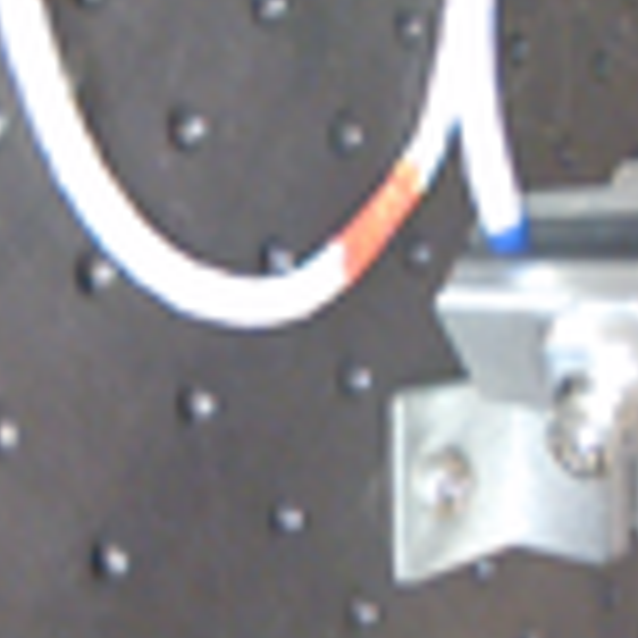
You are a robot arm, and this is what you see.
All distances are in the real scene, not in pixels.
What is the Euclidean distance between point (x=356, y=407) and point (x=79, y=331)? approx. 5.8 cm
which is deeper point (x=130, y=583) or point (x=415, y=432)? point (x=415, y=432)
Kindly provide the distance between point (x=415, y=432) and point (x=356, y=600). approx. 2.8 cm
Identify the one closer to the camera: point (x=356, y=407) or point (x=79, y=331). point (x=79, y=331)
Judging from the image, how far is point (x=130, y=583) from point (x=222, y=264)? approx. 4.4 cm
